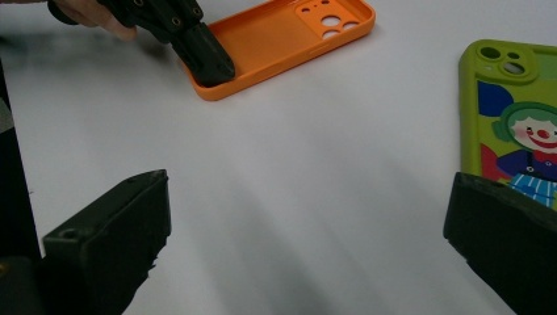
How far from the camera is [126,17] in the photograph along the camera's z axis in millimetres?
188

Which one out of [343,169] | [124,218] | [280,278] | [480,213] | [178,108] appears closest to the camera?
[124,218]

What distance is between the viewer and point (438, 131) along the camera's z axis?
16.9 centimetres

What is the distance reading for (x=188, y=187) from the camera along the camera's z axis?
171 mm

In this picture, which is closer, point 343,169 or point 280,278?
point 280,278

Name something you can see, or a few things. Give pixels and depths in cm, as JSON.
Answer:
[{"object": "green case", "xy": [505, 124], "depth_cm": 16.1}]

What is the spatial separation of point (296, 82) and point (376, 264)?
0.13 m

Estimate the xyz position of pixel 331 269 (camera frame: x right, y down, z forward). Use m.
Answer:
(0.026, 0.054, 0.137)

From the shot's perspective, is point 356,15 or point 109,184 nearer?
point 109,184

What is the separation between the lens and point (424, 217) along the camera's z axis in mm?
144

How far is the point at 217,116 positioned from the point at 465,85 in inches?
6.39

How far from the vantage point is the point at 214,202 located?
0.16 metres

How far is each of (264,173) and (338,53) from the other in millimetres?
114

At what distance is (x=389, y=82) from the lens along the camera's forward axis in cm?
19.4

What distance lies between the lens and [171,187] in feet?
0.56

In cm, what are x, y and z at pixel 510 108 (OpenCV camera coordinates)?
(13.7, -3.0, 16.6)

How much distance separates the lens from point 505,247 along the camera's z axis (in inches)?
2.89

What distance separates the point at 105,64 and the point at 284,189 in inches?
7.82
